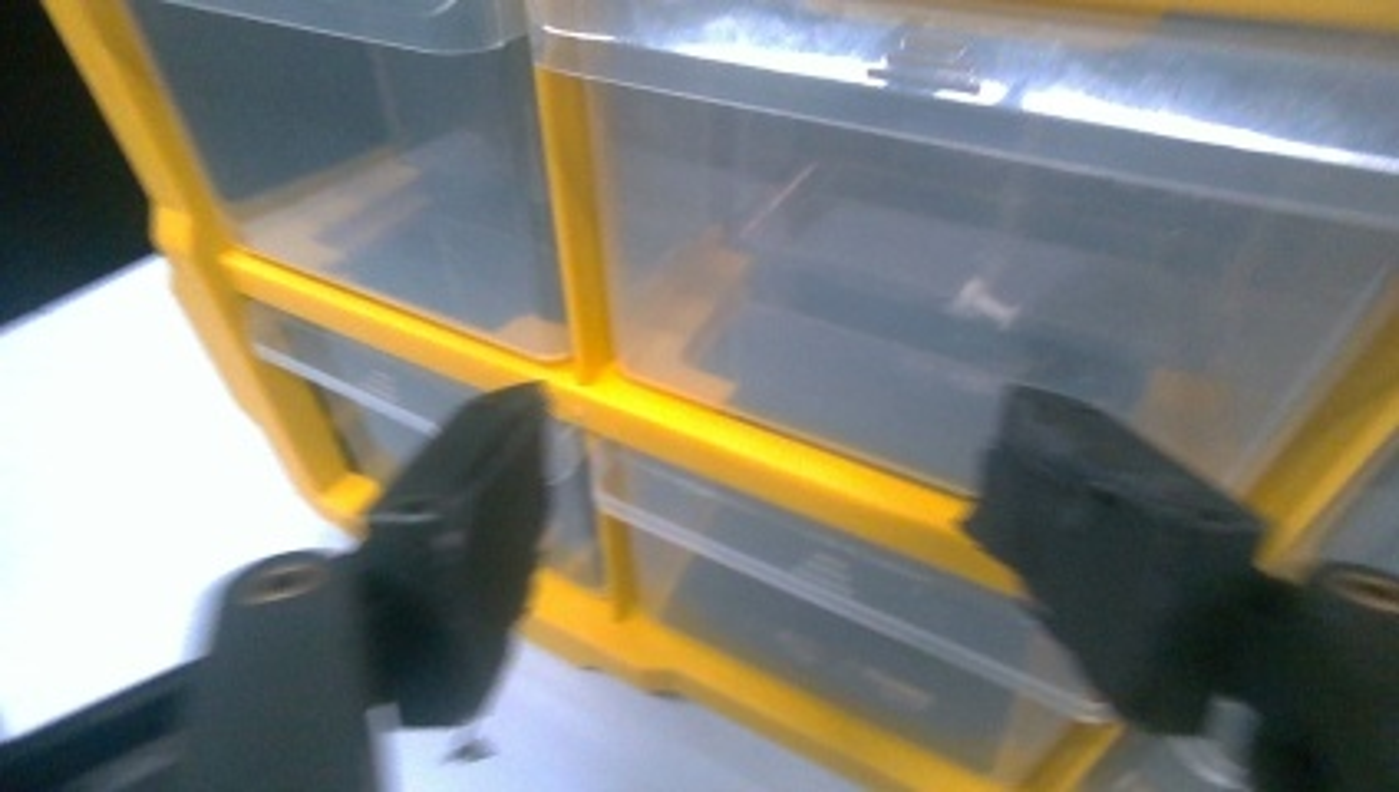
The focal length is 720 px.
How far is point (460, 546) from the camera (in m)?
0.070
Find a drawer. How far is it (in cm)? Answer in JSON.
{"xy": [351, 103], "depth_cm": 14.0}
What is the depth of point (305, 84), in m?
0.144
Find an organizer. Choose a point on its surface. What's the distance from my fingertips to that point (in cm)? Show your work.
Where the fingertips would meet: pixel (754, 437), depth ≈ 11.2 cm
Organizer: pixel (988, 668), depth ≈ 13.7 cm
Ahead = object depth − fingertip depth = 13.7 − 11.2 = 2.5 cm
Right of the fingertips ≈ 4.7 cm
Down from the fingertips ≈ 4.6 cm
Straight-line distance = √(ahead² + right² + down²) = √(2.5² + 4.7² + 4.6²) = 7.0 cm
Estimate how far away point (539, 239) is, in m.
0.138
